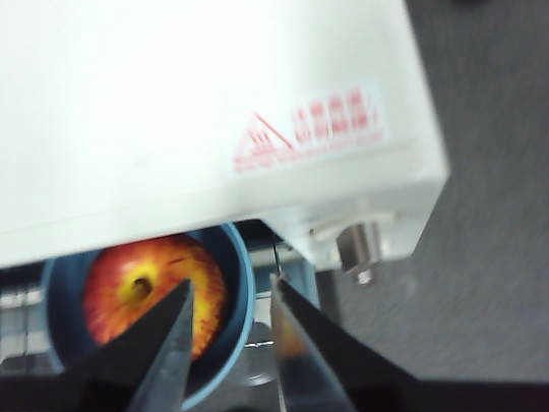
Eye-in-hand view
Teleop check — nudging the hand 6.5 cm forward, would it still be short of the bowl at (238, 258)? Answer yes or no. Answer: yes
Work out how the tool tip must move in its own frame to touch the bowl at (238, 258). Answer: right 0.2 cm, down 4.3 cm, forward 9.8 cm
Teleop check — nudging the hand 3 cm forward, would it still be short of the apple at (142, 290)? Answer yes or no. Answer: yes
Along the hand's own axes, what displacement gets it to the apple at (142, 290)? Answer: left 4.6 cm, down 5.0 cm, forward 8.0 cm
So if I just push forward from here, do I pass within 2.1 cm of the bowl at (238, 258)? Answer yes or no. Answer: no
